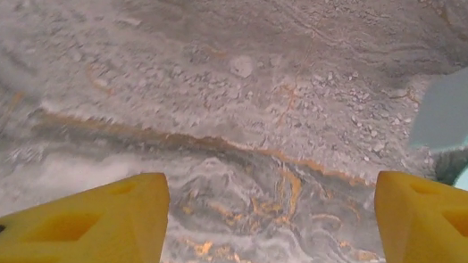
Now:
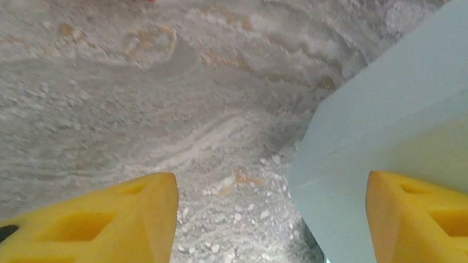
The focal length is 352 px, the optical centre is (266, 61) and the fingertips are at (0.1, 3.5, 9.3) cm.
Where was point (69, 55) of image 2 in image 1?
out of view
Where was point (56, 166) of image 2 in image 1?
[306, 19]
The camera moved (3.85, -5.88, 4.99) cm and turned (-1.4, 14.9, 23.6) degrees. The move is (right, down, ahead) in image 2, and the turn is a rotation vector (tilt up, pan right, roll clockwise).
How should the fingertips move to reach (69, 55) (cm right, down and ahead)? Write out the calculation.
In image 1: out of view, so can't triangulate
Depth: about 12.8 cm
Right of the camera = (x - centre x) * depth / focal length = (69 - 266) * 12.8 / 352 = -7.2 cm
Down from the camera = (y - centre y) * depth / focal length = (55 - 61) * 12.8 / 352 = -0.2 cm
Offset = (right, down, depth) - fingertips = (-7.2, -0.2, 12.8) - (0.1, 3.5, 9.3) = (-7.3, -3.7, 3.5) cm
Is that point where the fingertips would close? no
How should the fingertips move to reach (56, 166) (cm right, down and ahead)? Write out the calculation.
In image 1: (306, 19)
Lens distortion: small
Without the rotation = (306, 19) rotated by (1.4, -14.9, -23.6) degrees = (194, 16)
Parallax in y = 16 - 166 = -150 px
Pixels from centre = 16 - 61 = -45 px
Depth = (focal length * move down - pixels from centre * move ahead) / parallax = (352 * (-5.88) - (-45) * 4.99) / (-150) = (-2069.76 - (-224.55)) / (-150) = -1845.21 / (-150) = 12.3 cm
Right of the camera = (x - centre x) * depth / focal length = (56 - 266) * 12.3 / 352 = -7.3 cm
Down from the camera = (y - centre y) * depth / focal length = (166 - 61) * 12.3 / 352 = 3.7 cm
Offset = (right, down, depth) - fingertips = (-7.3, 3.7, 12.3) - (0.1, 3.5, 9.3) = (-7.4, 0.2, 3.0) cm
Is that point where the fingertips would close? no
